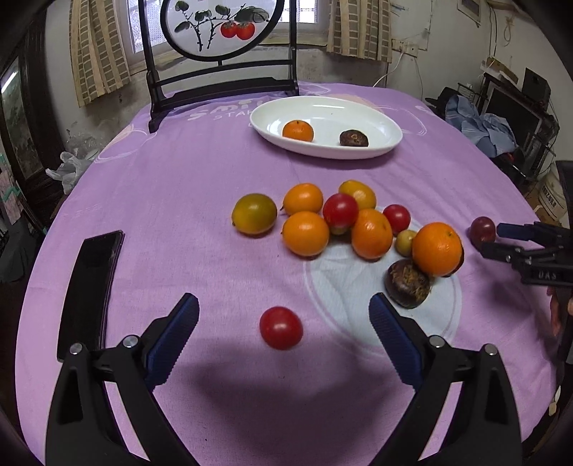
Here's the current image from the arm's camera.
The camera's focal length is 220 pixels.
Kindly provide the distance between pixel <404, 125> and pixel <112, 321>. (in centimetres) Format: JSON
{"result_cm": 56.5}
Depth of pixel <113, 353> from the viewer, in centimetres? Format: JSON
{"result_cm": 5.4}
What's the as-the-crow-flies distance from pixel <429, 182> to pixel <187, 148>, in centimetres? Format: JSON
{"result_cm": 37.8}
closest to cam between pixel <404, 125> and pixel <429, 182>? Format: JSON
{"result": "pixel <429, 182>"}
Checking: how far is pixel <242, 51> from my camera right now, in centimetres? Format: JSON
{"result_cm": 34.7}
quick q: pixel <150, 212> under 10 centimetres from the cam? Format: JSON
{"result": false}
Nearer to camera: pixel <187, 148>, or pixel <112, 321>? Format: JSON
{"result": "pixel <112, 321>"}
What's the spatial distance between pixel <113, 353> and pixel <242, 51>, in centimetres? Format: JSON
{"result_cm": 53.3}
